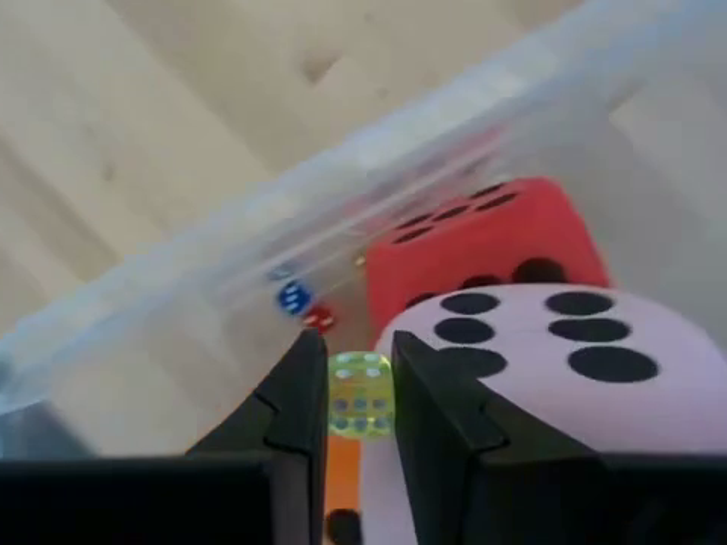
* **depth at point [388, 43]:** 0.252 meters
* **point [118, 124] observed depth:** 0.253 meters
* **point [341, 32] / point [124, 205] distance:** 0.147 meters
* **point [341, 32] vs point [2, 467] depth delta:** 0.218 meters
* **estimated depth of point [124, 205]:** 0.257 meters
* **point [574, 189] z-depth:** 0.260 meters
